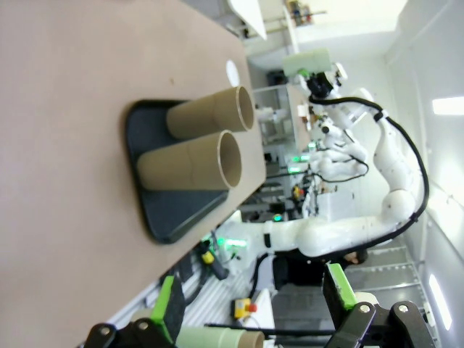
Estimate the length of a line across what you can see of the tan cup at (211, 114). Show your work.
Physical span: about 17.2 cm
Opposite edges: (166, 123), (252, 106)
Apparent span = sqrt((252 - 166)^2 + (123 - 106)^2) = 88 px
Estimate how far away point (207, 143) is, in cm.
35.6
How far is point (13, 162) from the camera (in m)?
0.224
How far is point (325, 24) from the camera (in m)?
3.411
